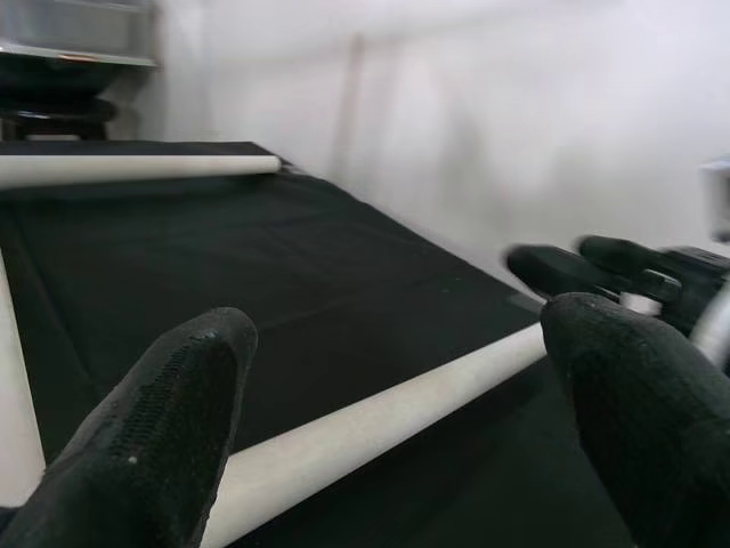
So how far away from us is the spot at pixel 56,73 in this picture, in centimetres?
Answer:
About 88.7 centimetres.
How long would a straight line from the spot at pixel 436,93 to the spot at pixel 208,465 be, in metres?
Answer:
About 0.701 metres.
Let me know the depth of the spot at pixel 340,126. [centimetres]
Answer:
About 80.0 centimetres.
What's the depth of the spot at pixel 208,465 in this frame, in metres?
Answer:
About 0.072 metres.
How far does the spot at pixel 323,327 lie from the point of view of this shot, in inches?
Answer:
About 17.0 inches.
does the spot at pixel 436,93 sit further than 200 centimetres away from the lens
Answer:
No.
